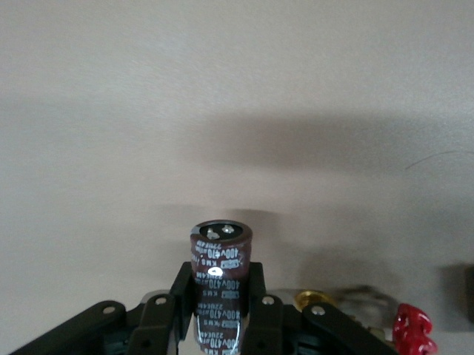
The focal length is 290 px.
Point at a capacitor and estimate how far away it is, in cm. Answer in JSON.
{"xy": [221, 242], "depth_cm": 12.7}
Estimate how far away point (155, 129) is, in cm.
17.6
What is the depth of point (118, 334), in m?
0.11
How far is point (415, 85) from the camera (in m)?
0.15
